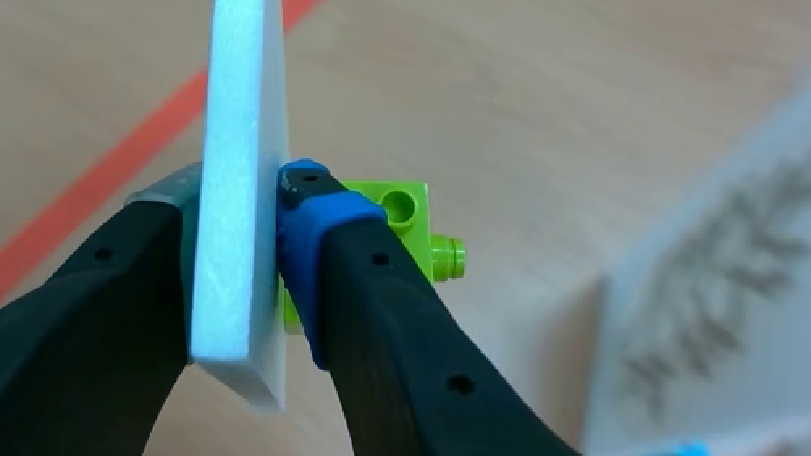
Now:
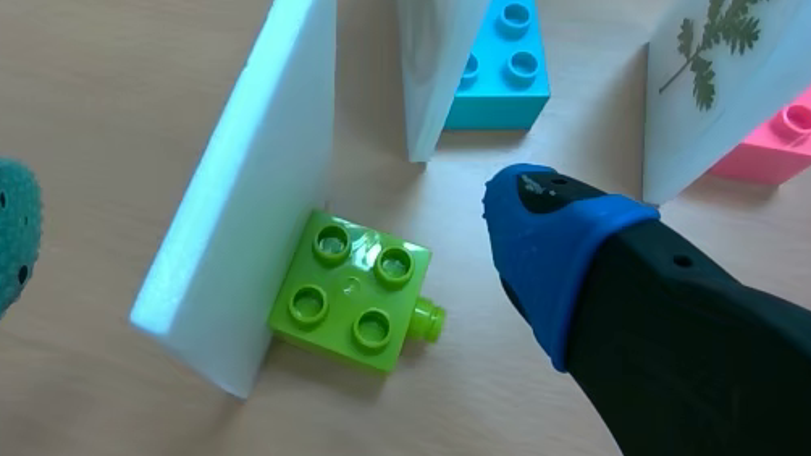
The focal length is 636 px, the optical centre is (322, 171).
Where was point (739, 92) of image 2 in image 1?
out of view
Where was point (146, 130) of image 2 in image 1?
hidden
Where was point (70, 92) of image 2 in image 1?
hidden
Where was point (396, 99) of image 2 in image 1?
[578, 402]
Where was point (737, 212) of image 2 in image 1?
out of view
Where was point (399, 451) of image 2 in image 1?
out of view
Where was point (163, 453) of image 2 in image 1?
out of view
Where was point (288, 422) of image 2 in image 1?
out of view
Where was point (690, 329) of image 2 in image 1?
on the gripper
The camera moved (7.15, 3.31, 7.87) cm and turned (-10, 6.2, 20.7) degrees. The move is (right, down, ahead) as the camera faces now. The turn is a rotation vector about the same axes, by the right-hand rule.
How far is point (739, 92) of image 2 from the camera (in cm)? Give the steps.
Match in image 1: out of view, so can't triangulate
Depth by eye ≈ 13.3 cm
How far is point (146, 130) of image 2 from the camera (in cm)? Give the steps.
Match in image 1: hidden, so can't triangulate
Depth by eye ≈ 19.8 cm
